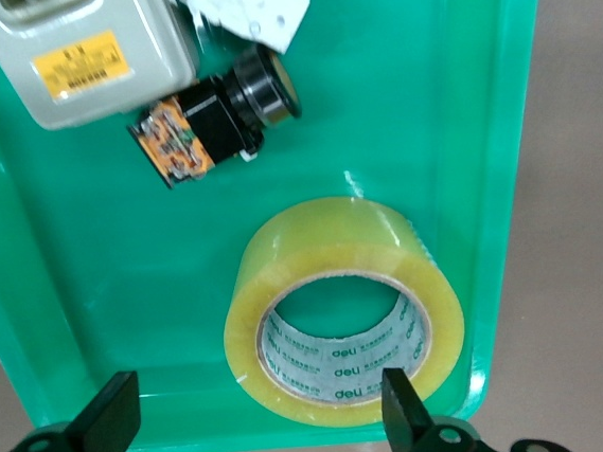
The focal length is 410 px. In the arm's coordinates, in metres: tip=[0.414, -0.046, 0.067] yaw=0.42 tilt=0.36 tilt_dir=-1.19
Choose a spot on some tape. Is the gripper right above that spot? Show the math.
Tape: at (343, 308)
Going straight down, the gripper lands at: (266, 334)
Offset right in the picture ≈ 0.042 m
Offset up in the picture ≈ -0.022 m, ignoring height (the point only appears above the landing spot because of the viewpoint)
Picture right, in the arm's axes = (cos(yaw), sin(yaw)) = (cos(0.42), sin(0.42)) = (0.913, 0.408)
Picture up, in the arm's axes = (-sin(yaw), cos(yaw)) = (-0.408, 0.913)
Move = offset right × picture right + offset up × picture up = 0.042 × (0.913, 0.408) + (-0.022) × (-0.408, 0.913) = (0.047, -0.003) m
New position = tip + move = (0.414, -0.046) + (0.047, -0.003) = (0.461, -0.049) m
Length of the move = √(0.047² + (-0.003)²) = 0.047 m
Lined up (within 0.02 m)? 0.047 ≥ 0.02, so no
